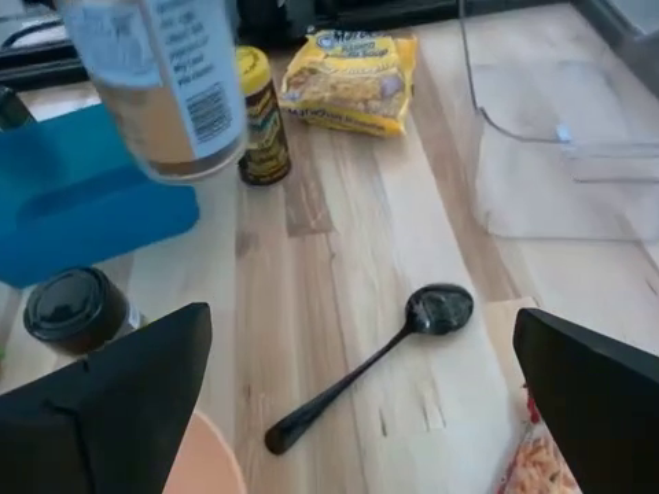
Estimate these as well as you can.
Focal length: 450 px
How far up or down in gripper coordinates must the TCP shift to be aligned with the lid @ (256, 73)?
Up 2.4 inches
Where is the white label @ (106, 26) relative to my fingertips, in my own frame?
Left 3.2 inches, up 2.9 inches and forward 2.5 inches
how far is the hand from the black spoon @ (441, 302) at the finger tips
About 8.5 inches
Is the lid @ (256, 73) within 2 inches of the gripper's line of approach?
No
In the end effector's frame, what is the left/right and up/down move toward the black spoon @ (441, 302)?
Right 2.8 inches and down 3.5 inches
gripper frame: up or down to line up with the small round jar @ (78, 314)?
Down
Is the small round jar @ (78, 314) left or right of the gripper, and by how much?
Left 5.2 inches
